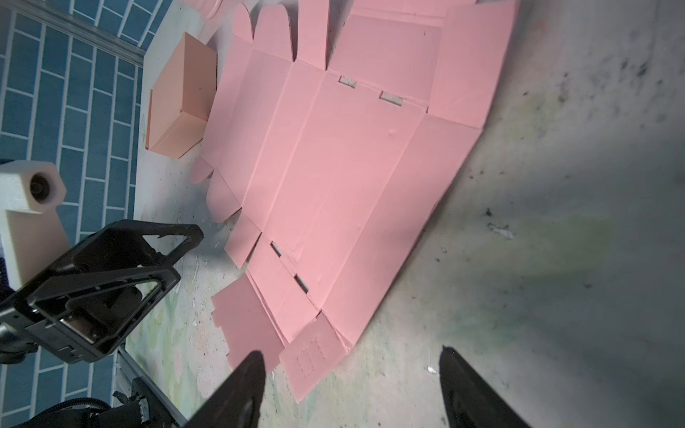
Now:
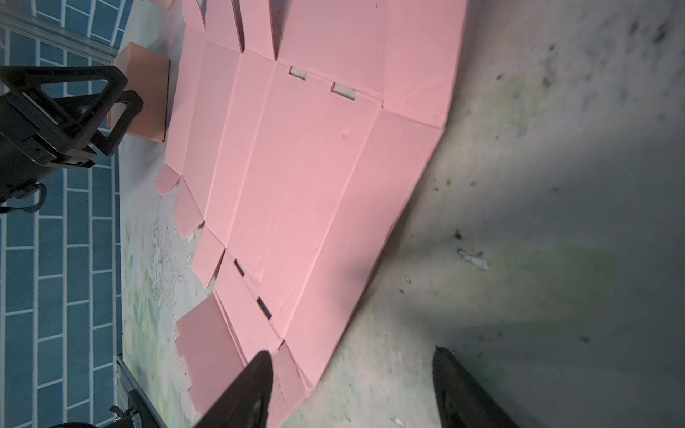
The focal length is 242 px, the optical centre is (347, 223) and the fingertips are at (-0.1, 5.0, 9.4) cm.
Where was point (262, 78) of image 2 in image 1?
[312, 84]
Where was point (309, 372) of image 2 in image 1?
[348, 334]
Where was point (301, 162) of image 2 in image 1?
[347, 155]
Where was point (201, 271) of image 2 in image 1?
[235, 254]
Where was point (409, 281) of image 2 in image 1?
[445, 252]
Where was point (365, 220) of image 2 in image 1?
[408, 202]
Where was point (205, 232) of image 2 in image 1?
[241, 218]
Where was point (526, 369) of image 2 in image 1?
[542, 313]
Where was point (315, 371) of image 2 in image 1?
[354, 333]
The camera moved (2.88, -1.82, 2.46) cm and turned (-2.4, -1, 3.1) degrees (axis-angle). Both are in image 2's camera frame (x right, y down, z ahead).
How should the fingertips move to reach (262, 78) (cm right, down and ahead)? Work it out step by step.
Match in image 1: (312, 84)
Lens distortion: small
Without the rotation = (312, 84) rotated by (2.4, 1, -3.1) degrees = (308, 73)
Disparity in x = 308 - 262 = 46 px
Pixels from centre = 308 - 347 = -39 px
Depth = (focal length × move right - pixels from centre × move ahead) / disparity = (242 × 2.88 - (-39) × 2.46) / 46 = (696.96 - (-95.94)) / 46 = 792.9 / 46 = 17.2 cm
Right of the camera ≈ -6.1 cm
Down from the camera ≈ -9.7 cm
From the fingertips = (right, down, depth) - fingertips = (-6.1, -9.7, 17.2) - (-0.1, 5.0, 9.4) = (-6.0, -14.7, 7.8) cm
Would closing now pinch that exact spot? no
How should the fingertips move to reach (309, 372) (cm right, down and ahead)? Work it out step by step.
Match in image 1: (348, 334)
Lens distortion: small
Without the rotation = (348, 334) rotated by (2.4, 1, -3.1) degrees = (358, 322)
Disparity in y = 322 - 372 = -50 px
Pixels from centre = 322 - 223 = 99 px
Depth = (focal length × move down - pixels from centre × move ahead) / disparity = (242 × (-1.82) - 99 × 2.46) / (-50) = (-440.44 - 243.54) / (-50) = -683.98 / (-50) = 13.7 cm
Right of the camera ≈ -2.2 cm
Down from the camera ≈ 7.9 cm
From the fingertips = (right, down, depth) - fingertips = (-2.2, 7.9, 13.7) - (-0.1, 5.0, 9.4) = (-2.1, 2.9, 4.3) cm
Would closing now pinch that exact spot? no
